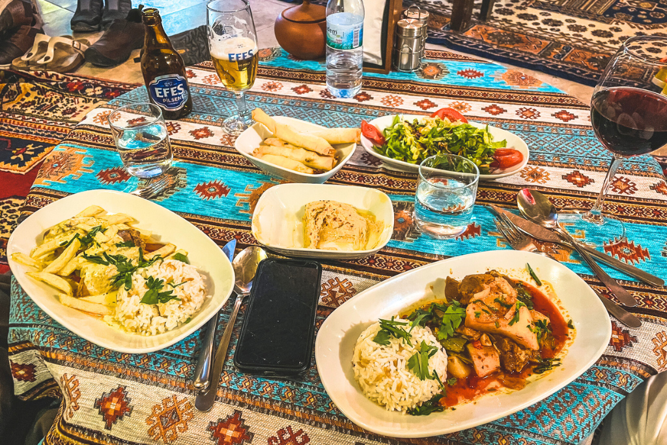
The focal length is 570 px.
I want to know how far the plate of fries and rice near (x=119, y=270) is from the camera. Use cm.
About 59.7cm.
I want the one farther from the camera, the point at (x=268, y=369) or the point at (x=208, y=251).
The point at (x=208, y=251).
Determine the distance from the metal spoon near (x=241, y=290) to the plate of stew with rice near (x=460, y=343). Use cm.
About 23.5cm.
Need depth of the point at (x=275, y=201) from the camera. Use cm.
About 70.1cm.
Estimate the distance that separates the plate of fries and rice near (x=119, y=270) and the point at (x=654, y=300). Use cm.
About 57.8cm.
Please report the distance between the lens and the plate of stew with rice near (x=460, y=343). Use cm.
About 54.8cm.
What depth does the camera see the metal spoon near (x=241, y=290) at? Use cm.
About 61.2cm.
